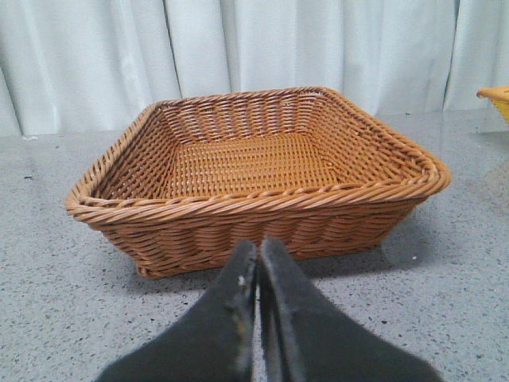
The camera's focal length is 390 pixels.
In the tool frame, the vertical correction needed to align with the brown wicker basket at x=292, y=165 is 64 mm down.
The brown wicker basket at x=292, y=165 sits 306 mm from the gripper's fingertips.
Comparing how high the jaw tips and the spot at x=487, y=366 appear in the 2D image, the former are higher.
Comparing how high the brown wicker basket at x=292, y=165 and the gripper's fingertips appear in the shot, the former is higher.
